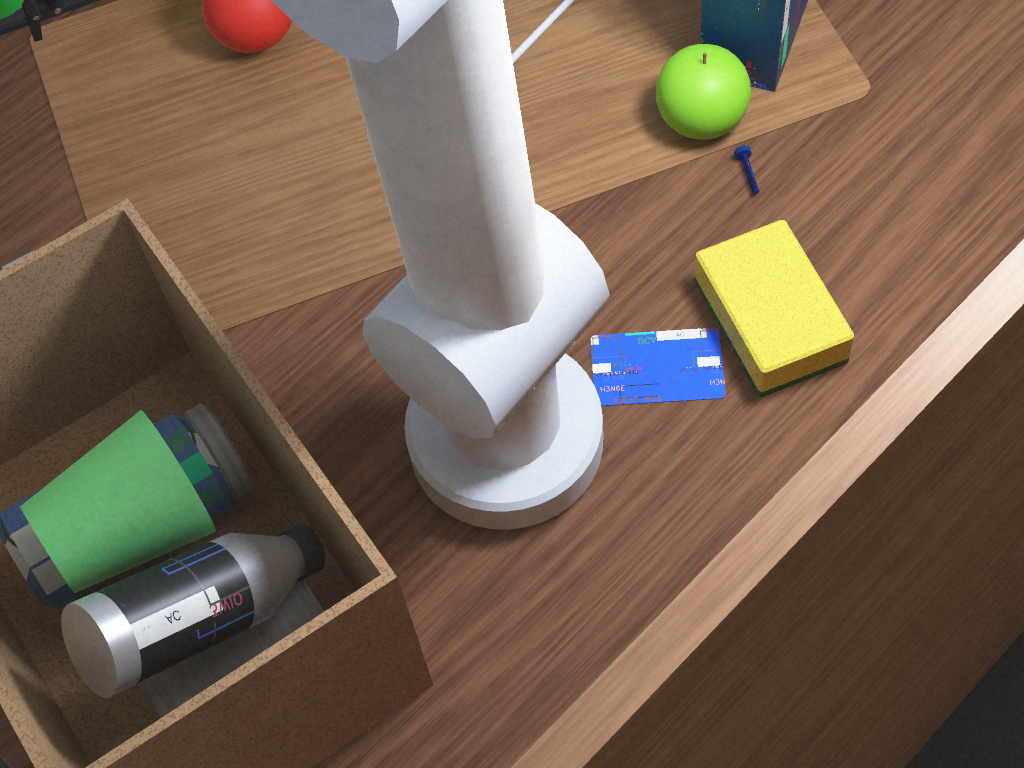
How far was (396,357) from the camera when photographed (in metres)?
0.921

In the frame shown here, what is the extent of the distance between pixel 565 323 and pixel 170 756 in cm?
31.1

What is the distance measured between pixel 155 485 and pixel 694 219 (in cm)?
43.9

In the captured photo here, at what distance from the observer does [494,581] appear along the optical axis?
102.5 centimetres

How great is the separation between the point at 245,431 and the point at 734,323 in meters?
0.329

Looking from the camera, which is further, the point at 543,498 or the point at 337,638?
the point at 543,498

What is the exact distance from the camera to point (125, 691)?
1.003 m

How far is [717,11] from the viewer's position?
44.98 inches

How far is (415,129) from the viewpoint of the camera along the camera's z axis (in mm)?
737

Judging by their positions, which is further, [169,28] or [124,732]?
[169,28]

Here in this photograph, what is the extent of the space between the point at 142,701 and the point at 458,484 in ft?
0.764

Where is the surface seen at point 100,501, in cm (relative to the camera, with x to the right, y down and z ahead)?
(-22.6, 6.4, 90.1)

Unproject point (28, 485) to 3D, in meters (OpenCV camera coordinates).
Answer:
(-0.317, 0.067, 1.077)

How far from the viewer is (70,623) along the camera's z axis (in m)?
0.870

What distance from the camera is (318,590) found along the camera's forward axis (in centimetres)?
102.6

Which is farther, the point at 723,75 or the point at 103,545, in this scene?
the point at 723,75

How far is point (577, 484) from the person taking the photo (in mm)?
1027

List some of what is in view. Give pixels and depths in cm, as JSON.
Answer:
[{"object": "bolt", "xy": [743, 157], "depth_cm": 116.0}, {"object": "cup", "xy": [117, 507], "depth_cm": 90.1}]
